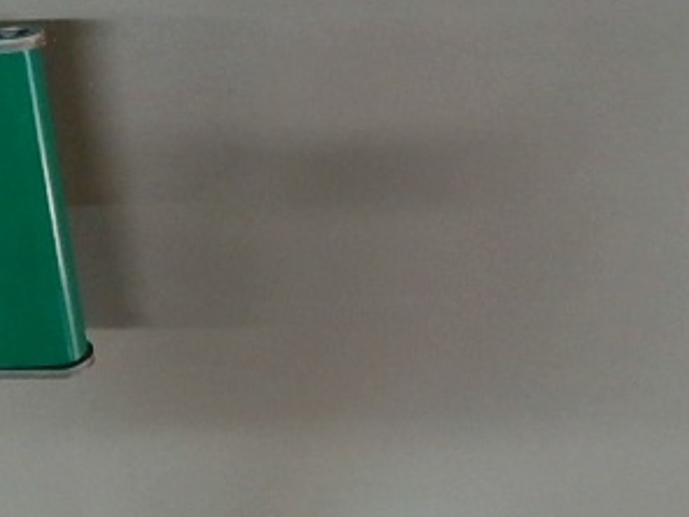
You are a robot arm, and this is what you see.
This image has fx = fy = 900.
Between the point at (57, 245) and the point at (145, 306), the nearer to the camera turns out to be the point at (57, 245).
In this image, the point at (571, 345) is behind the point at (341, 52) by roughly 7.8 cm.
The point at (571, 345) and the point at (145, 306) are 23.0 cm apart.
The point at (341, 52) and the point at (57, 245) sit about 15.6 cm from each other.
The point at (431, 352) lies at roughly 49.6 cm from the camera.
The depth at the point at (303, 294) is 47.8 cm.
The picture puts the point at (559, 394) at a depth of 50.9 cm.
